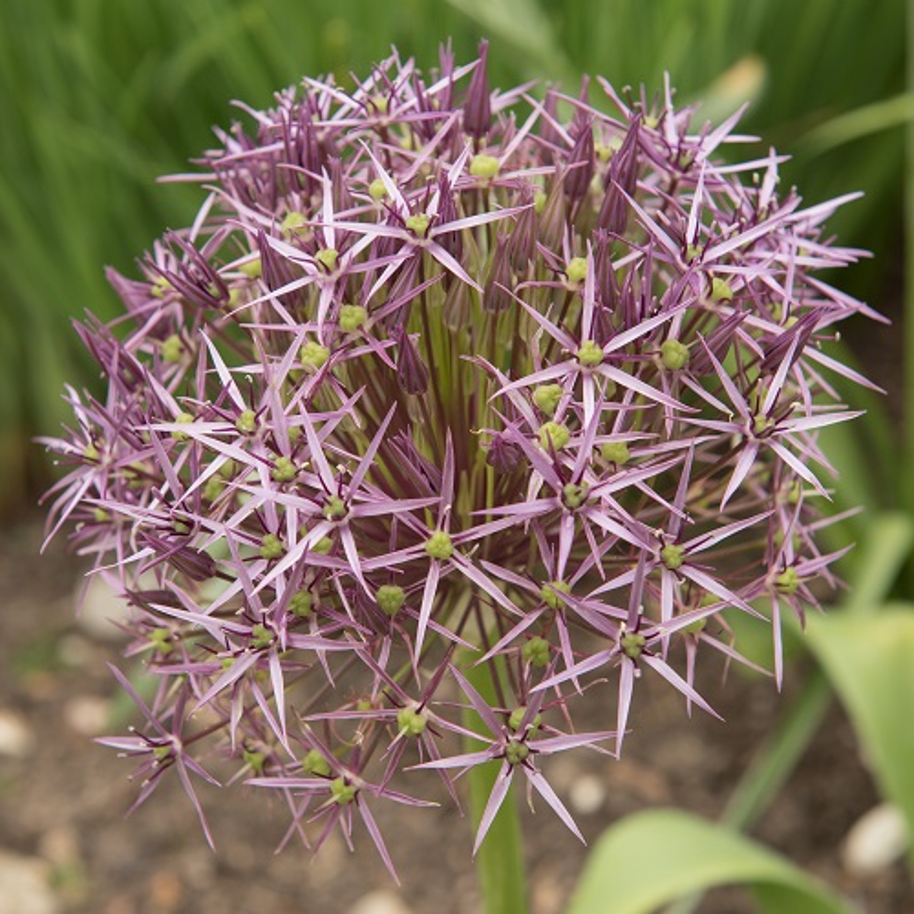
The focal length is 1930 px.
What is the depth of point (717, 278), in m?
0.404
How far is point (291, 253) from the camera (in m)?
0.398
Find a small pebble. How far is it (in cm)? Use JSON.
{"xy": [874, 841], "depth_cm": 64.5}
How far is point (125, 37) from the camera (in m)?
0.758
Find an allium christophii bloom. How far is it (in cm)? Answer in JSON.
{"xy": [452, 430], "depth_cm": 41.7}
